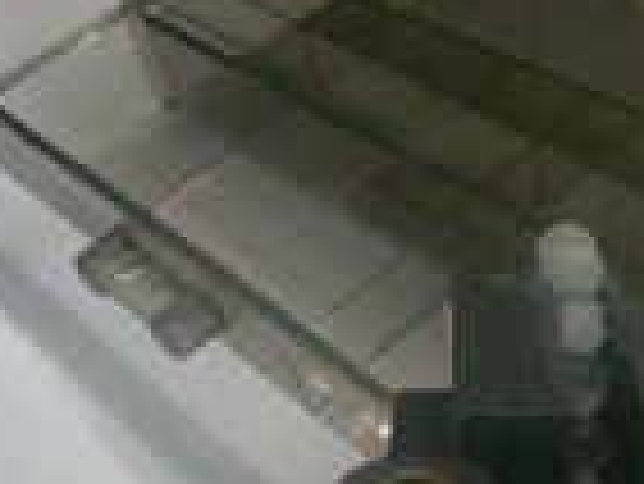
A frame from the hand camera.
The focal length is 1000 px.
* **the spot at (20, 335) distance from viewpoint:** 26.4 centimetres.
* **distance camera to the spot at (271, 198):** 27.6 centimetres.
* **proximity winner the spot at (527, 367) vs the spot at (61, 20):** The spot at (527, 367).
